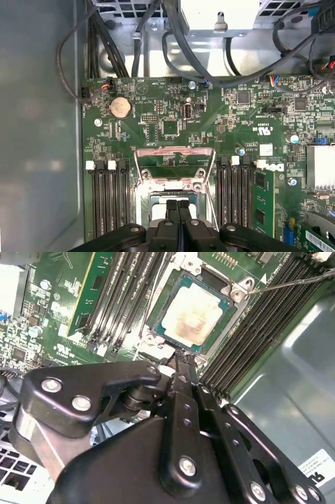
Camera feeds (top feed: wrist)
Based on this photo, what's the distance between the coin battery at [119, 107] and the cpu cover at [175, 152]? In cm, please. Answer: approx 7.0 centimetres
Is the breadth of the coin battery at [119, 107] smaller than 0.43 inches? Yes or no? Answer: No.
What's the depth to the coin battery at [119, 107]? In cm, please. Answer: 20.2 centimetres, roughly.
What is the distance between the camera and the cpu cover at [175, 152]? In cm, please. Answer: 20.8 centimetres, roughly.
